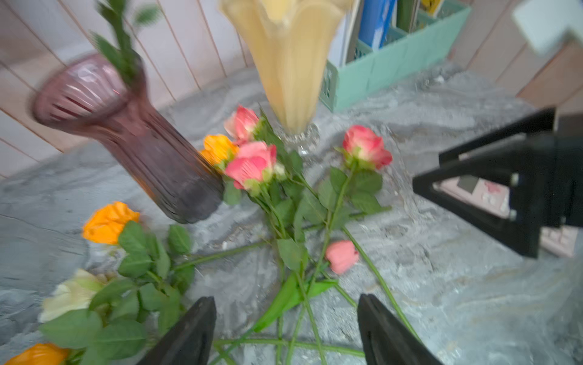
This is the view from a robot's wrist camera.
Prompt: The gripper must shift which way to line up with the pink tulip seen at <341, 251>, left or right?
Response: Right.

Prompt: The gripper must shift which way to line up with the green stem seen at <371, 265>, left or right?
Response: Right.

Prompt: Is the yellow vase seen at <286, 29> less than 9 centimetres away from the gripper tips or not?
Response: No.

Prompt: The pink tulip seen at <341, 251>: still ahead of the fingertips after they advance 30 centimetres in the direction they face?
Response: No.

Prompt: Would moving the gripper 30 centimetres in its pointing direction leave it still before the green stem seen at <371, 265>?
Response: No.

